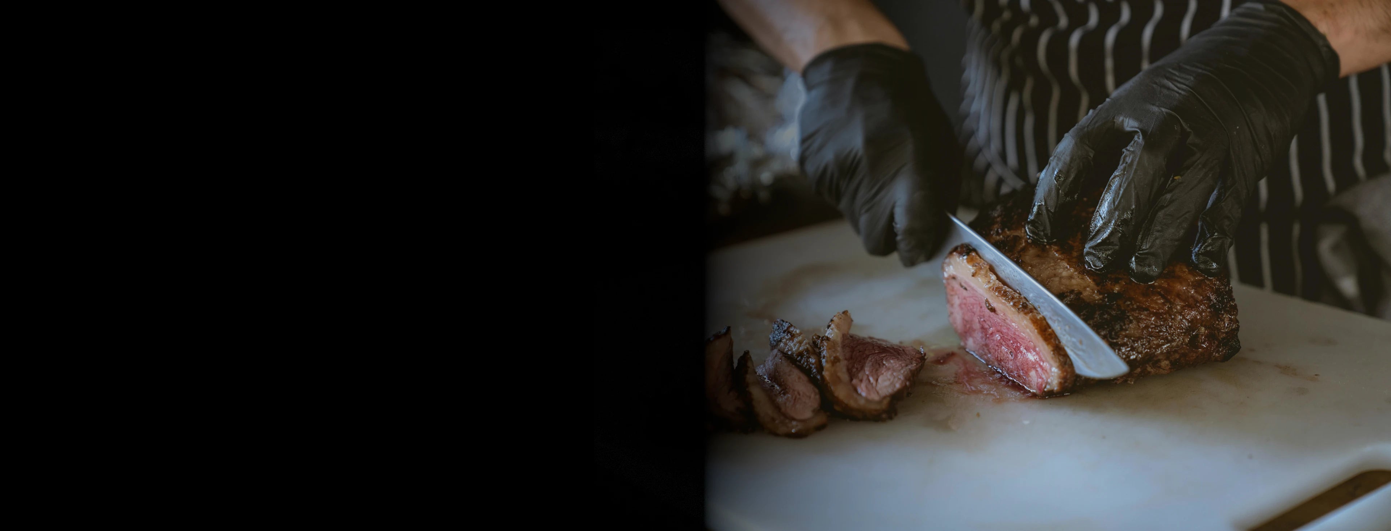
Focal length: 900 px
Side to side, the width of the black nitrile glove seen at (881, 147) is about 10.1 centimetres.
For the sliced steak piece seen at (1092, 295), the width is 11.0 centimetres.
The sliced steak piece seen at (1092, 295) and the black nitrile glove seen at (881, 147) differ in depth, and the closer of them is the sliced steak piece.
